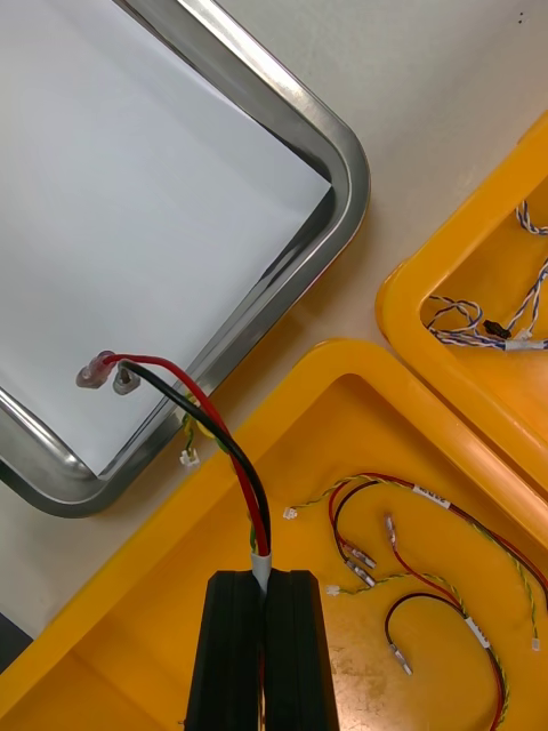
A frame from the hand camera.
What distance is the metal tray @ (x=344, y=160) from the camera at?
20.5cm
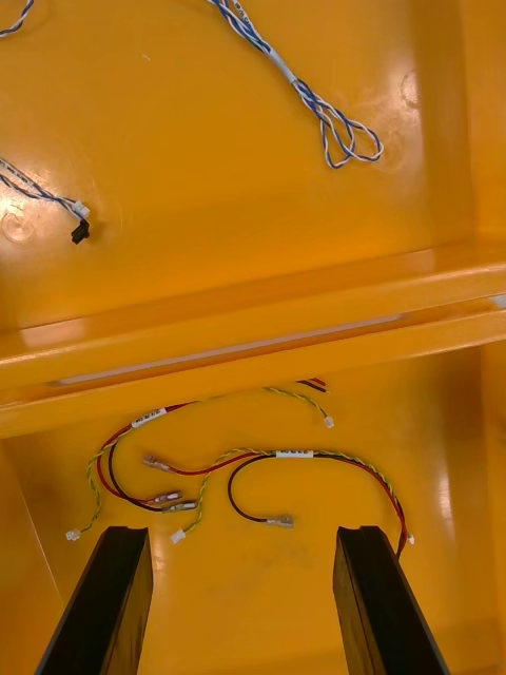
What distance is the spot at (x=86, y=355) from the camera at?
17.8cm
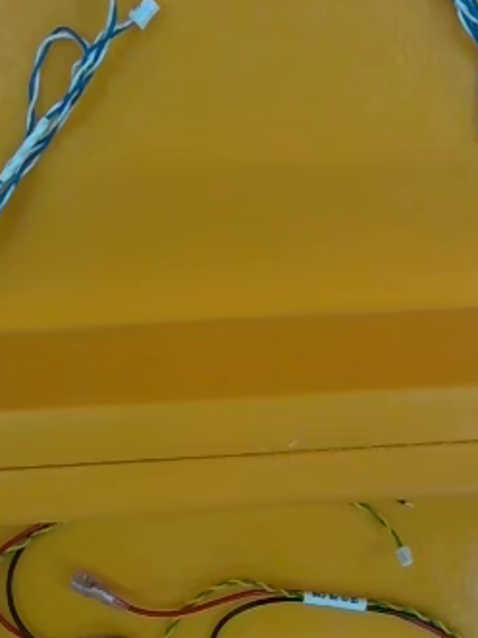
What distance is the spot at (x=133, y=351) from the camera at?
22.3cm
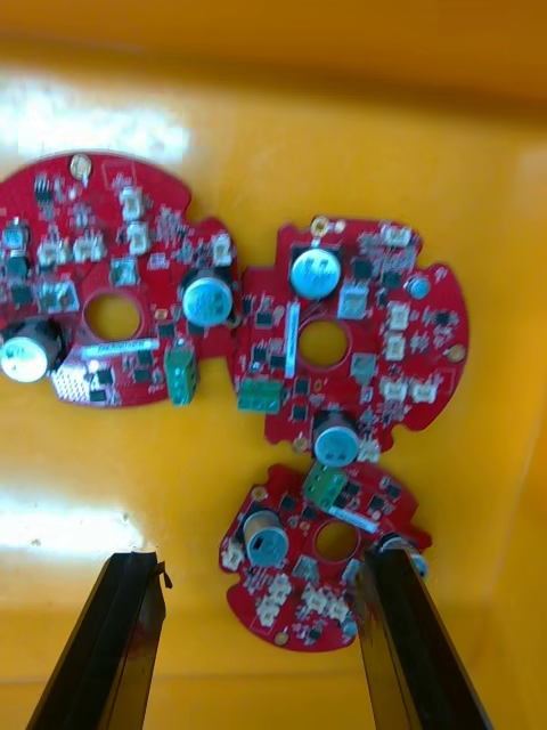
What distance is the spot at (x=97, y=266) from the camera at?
15.0cm
